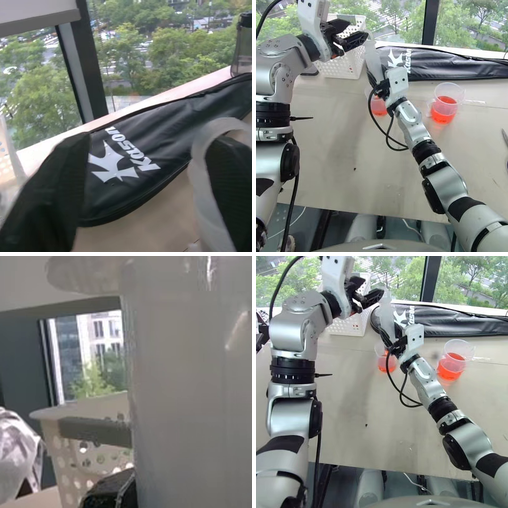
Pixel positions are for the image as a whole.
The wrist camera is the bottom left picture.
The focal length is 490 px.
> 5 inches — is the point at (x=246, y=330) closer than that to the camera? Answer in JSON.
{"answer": true}
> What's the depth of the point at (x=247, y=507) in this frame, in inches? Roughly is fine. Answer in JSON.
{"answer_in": 3}
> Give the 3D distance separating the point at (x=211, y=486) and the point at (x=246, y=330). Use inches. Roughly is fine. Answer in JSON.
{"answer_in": 1}
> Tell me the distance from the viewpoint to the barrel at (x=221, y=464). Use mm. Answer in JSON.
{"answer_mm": 77}
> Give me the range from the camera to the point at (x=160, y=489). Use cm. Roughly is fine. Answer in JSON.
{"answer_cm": 8}
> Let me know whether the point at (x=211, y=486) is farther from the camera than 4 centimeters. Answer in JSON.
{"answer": true}
